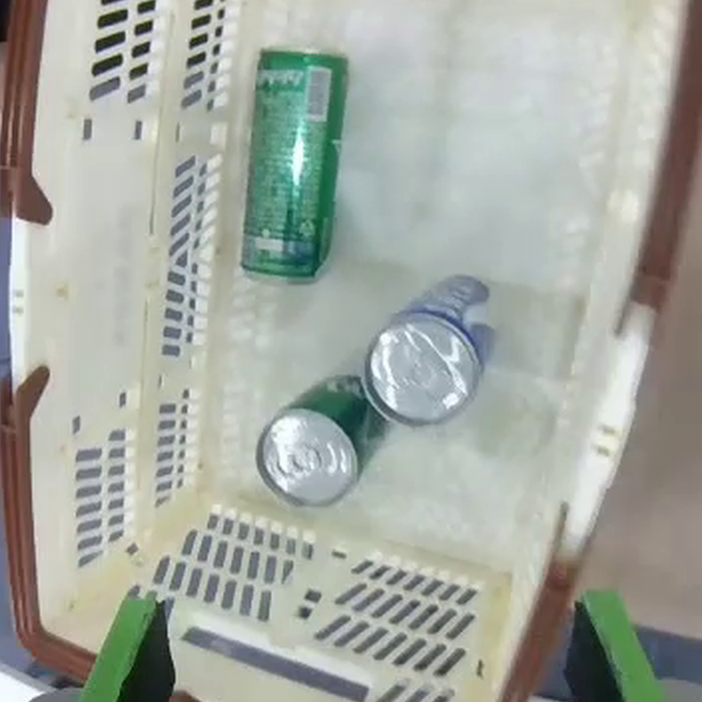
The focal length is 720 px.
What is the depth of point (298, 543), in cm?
47.7
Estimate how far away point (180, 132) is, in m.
0.373
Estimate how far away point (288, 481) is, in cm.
34.7
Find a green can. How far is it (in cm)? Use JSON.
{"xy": [290, 162], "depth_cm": 37.6}
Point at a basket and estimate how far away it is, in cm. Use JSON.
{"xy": [130, 274], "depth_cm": 36.3}
